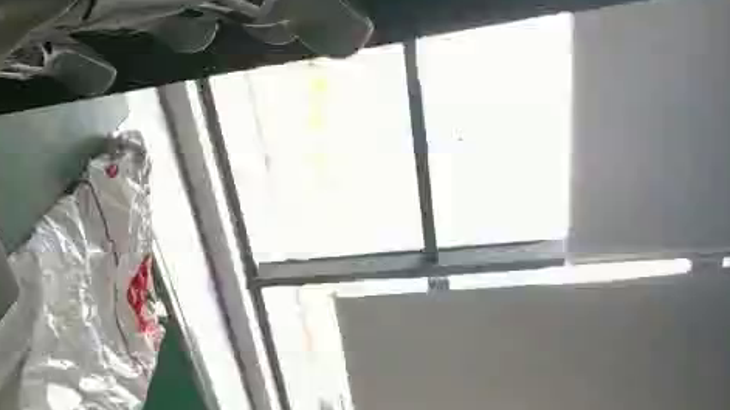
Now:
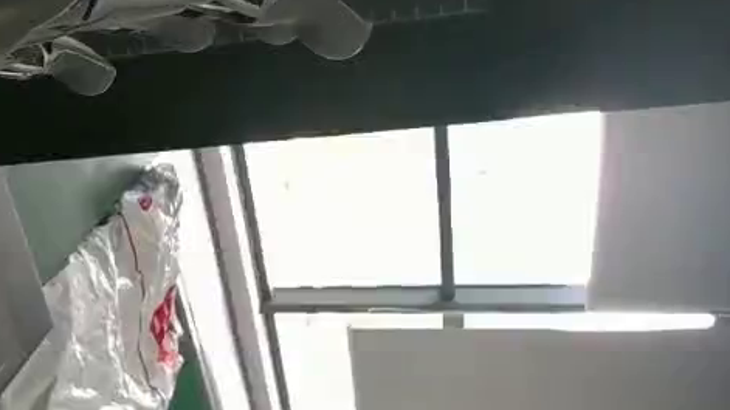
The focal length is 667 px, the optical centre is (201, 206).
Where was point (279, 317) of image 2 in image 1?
[267, 292]
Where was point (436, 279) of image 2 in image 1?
[418, 242]
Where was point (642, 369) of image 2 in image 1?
[625, 318]
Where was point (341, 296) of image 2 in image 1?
[327, 267]
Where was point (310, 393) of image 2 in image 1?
[302, 365]
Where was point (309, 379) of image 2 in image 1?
[300, 352]
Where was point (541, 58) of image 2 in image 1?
out of view
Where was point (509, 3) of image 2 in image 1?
out of view
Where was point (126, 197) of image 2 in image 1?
[92, 164]
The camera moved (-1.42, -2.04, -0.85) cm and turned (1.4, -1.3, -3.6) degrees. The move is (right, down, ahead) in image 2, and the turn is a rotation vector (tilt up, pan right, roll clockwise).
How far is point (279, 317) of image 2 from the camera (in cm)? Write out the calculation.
Same point in image 1: (267, 292)
Lens distortion: small
Without the rotation = (267, 292) rotated by (-1.4, 1.3, 3.6) degrees = (276, 313)
Disparity in y = 313 - 317 = -4 px, too small to triangulate
Depth by eye ~ 332.1 cm
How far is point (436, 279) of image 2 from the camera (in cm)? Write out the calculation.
Same point in image 1: (418, 242)
Lens distortion: small
Without the rotation = (418, 242) rotated by (-1.4, 1.3, 3.6) degrees = (432, 273)
Disparity in y = 273 - 279 = -6 px, too small to triangulate
Depth by eye ~ 288.3 cm
